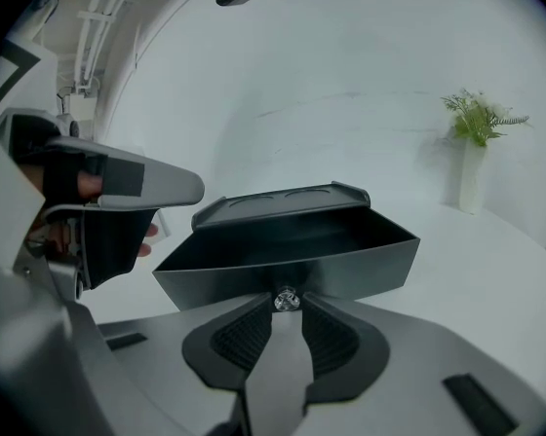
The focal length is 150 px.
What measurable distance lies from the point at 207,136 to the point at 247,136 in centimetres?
21.1

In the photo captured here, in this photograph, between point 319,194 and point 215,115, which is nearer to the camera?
point 319,194

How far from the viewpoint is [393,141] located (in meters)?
0.286

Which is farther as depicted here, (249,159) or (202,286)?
(249,159)

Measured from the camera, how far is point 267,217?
0.171 m

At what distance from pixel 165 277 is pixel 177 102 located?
2.846ft

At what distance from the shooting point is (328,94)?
1.048ft

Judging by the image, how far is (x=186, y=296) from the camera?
0.394 ft

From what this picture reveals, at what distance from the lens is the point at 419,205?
295 mm

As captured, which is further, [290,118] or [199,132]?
[199,132]

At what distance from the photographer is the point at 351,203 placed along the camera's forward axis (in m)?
0.166

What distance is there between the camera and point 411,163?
279 millimetres

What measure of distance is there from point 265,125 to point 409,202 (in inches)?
19.26

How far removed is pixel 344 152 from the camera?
0.359 metres

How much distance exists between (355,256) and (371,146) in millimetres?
367

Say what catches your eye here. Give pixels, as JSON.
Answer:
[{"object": "small clear knob", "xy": [286, 300]}]

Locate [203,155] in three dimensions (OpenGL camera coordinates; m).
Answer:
(-0.310, 0.278, -0.599)

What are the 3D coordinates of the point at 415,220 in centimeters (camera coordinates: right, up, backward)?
(30.9, -0.2, -23.8)
